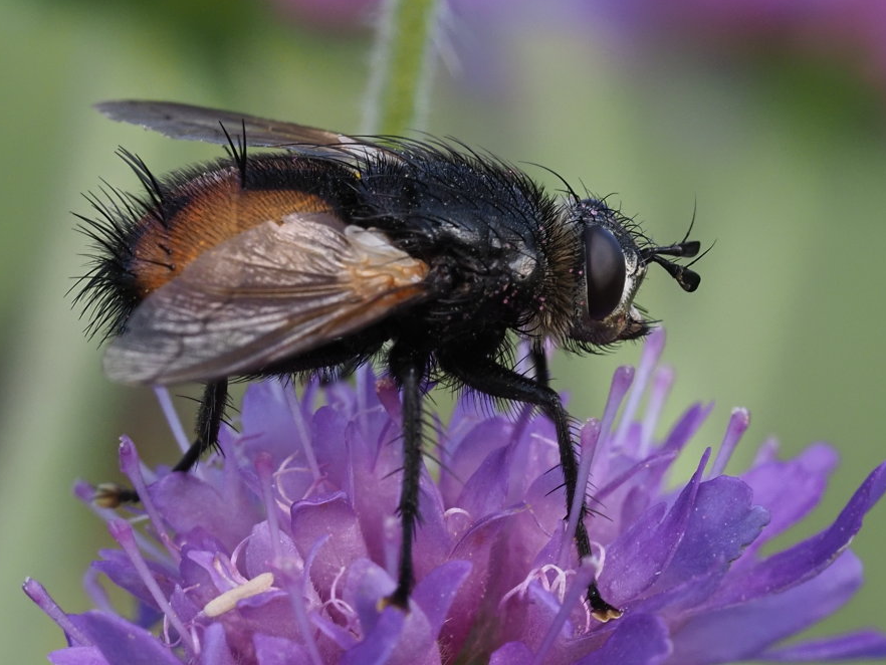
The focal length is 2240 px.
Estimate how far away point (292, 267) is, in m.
0.046
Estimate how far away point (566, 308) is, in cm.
5.1
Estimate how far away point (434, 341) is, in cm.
5.0
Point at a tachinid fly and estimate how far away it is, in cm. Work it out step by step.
Position in the image: (360, 277)
Endpoints: (83, 227), (691, 287)
Span in pixels = sqrt((691 - 83)**2 + (287 - 227)**2) = 611 px
Actual span ~ 1.3 cm
Depth = focal length * actual span / span in pixels = 2240 * 1.3 / 611 = 4.8 cm
